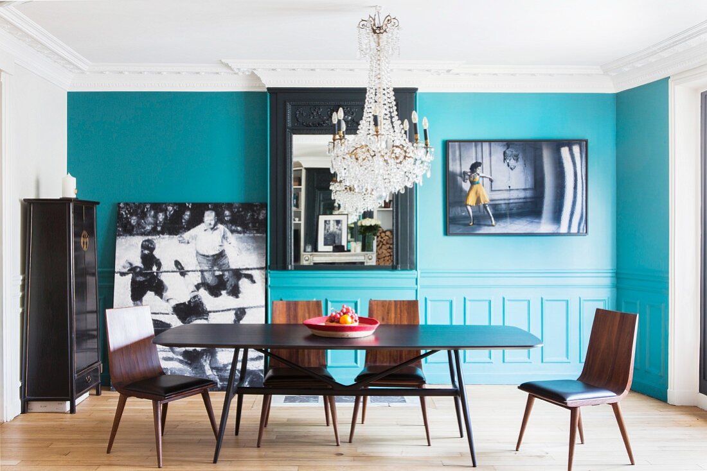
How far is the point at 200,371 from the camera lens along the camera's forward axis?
499 cm

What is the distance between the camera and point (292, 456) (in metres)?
3.51

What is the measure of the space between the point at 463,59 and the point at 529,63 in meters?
0.61

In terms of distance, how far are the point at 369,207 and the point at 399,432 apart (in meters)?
1.95

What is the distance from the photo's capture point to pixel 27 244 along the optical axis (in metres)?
4.37

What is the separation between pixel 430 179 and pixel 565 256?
1.41 m

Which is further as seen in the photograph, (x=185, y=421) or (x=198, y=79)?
(x=198, y=79)

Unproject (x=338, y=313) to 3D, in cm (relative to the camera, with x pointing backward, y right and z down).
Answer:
(-362, -10, 49)

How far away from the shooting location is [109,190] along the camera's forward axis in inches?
204

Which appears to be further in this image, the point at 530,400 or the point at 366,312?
the point at 366,312

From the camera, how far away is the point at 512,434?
3.93m

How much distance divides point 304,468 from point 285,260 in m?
2.11

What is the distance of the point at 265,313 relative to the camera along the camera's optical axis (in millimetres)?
5098

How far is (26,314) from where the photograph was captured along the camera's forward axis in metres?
4.33

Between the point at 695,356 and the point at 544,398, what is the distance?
203 cm

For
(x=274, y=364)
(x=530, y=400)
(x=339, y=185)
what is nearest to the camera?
(x=530, y=400)

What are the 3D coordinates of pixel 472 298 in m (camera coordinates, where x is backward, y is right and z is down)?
(-5.20, 1.07, 0.57)

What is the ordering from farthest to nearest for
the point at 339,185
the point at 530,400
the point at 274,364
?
the point at 339,185
the point at 274,364
the point at 530,400

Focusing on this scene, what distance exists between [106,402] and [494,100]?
4.23 metres

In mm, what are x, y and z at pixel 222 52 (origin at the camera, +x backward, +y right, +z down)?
(-4684, -1066, -1491)

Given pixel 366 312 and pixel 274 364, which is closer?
pixel 274 364

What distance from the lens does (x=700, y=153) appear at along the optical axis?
180 inches

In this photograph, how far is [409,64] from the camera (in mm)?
4934
